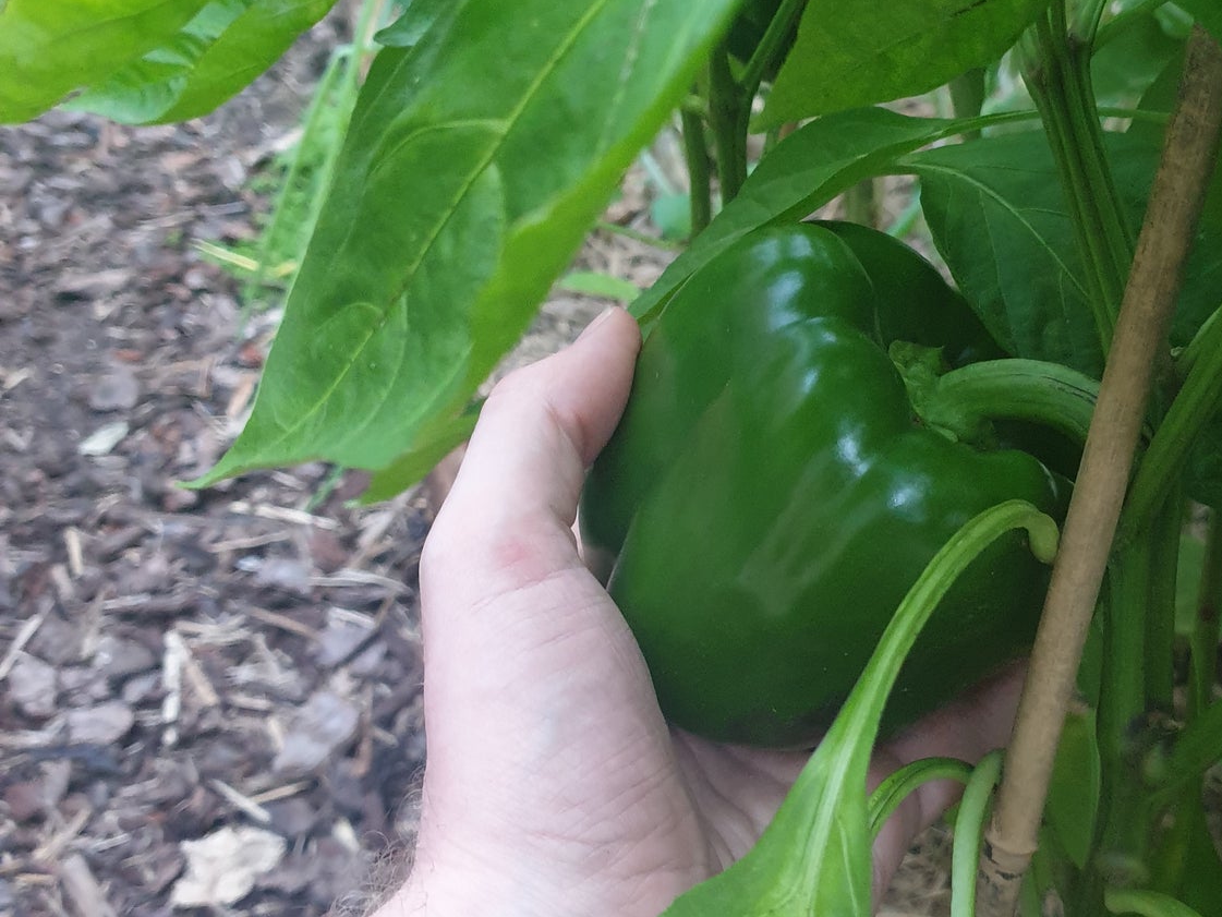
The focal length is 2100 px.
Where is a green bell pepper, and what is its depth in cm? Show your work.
Pixel: (807, 487)
Edge pixels: (790, 744), (824, 222)
Apparent size = √((824 - 790)² + (744 - 222)²) = 523 px
Real size ≈ 8.8 cm
Distance from the camera = focal length × real size / apparent size = 2100 × 8.8 / 523 = 35.3 cm
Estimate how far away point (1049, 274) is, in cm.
35.0
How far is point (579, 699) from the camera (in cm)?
37.4
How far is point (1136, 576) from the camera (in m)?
0.316
